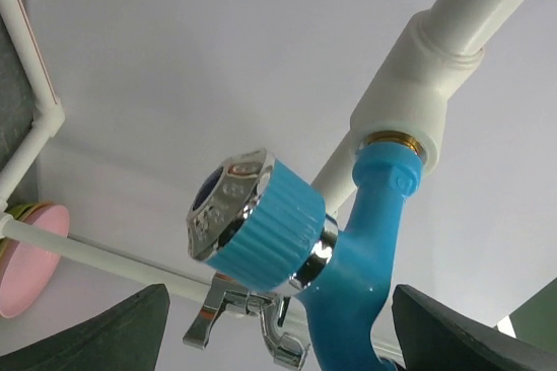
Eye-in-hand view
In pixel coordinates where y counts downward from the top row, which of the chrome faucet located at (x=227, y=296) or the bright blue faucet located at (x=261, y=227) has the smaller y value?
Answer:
the bright blue faucet
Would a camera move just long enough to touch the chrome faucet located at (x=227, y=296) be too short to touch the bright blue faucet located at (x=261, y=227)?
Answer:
no
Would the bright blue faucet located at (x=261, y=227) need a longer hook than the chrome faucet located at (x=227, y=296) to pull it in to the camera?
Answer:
no
